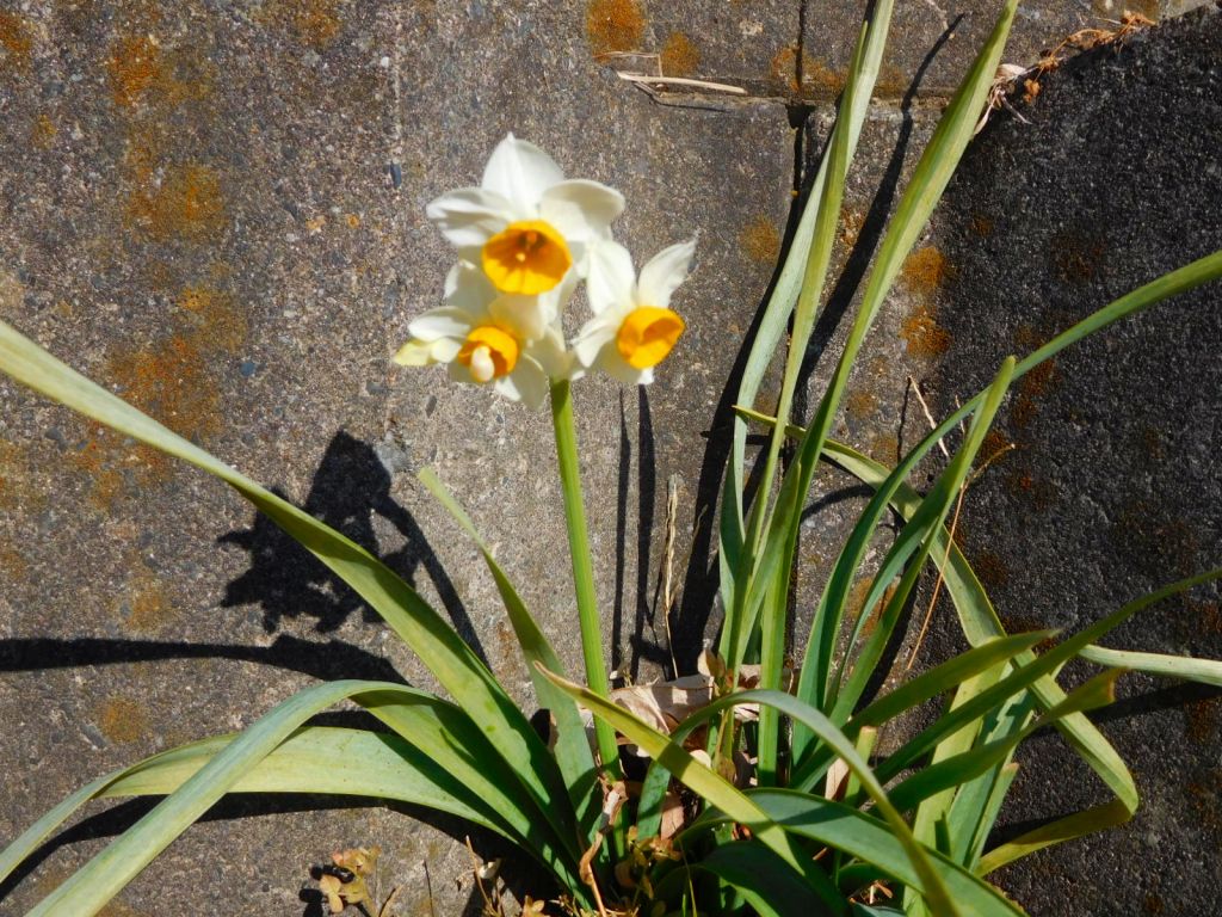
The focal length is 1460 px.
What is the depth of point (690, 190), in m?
0.39
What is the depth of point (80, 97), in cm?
32.1
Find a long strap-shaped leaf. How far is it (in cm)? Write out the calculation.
Pixel: (322, 774)
Endpoints: (99, 793), (517, 829)
Apparent span = sqrt((517 - 99)^2 + (829 - 793)^2) = 420 px
Real span: about 8.8 cm
Depth = focal length * real span / apparent span = 1460 * 8.8 / 420 = 30.6 cm
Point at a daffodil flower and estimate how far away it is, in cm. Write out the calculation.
Pixel: (526, 221)
Endpoints: (429, 216), (610, 223)
Apparent span = sqrt((610 - 429)^2 + (223 - 216)^2) = 181 px
Real span: about 3.2 cm
Depth = focal length * real span / apparent span = 1460 * 3.2 / 181 = 25.8 cm
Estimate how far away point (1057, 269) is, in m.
0.36
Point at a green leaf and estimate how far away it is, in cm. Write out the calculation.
Pixel: (991, 629)
Endpoints: (840, 444), (1128, 811)
Apparent span = sqrt((1128 - 840)^2 + (811 - 444)^2) = 467 px
Real span: about 10.8 cm
Depth = focal length * real span / apparent span = 1460 * 10.8 / 467 = 33.8 cm
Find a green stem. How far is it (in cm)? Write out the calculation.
Pixel: (584, 570)
Endpoints: (559, 383), (610, 775)
Apparent span = sqrt((610 - 559)^2 + (775 - 383)^2) = 395 px
Real span: about 8.1 cm
Depth = focal length * real span / apparent span = 1460 * 8.1 / 395 = 29.9 cm
